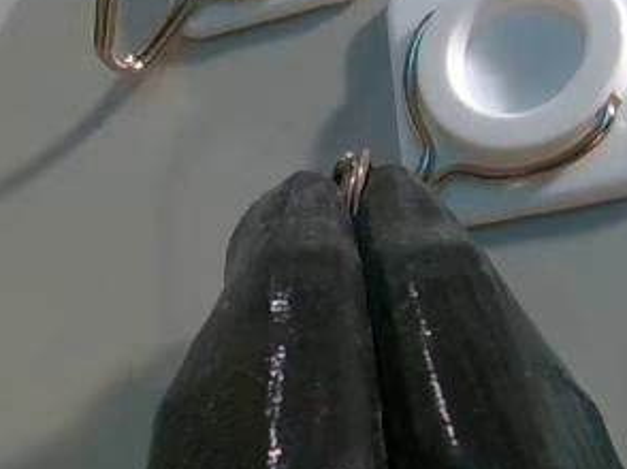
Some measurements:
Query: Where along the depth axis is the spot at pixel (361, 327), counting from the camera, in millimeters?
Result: 70 mm
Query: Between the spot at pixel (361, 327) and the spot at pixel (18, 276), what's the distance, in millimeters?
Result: 113 mm
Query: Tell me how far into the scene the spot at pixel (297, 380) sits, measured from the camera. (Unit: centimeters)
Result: 6.3 cm
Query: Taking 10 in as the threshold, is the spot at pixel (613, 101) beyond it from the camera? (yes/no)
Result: No
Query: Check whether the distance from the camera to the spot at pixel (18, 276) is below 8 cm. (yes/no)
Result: No
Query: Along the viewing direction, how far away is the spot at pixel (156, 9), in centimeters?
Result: 15.9 cm
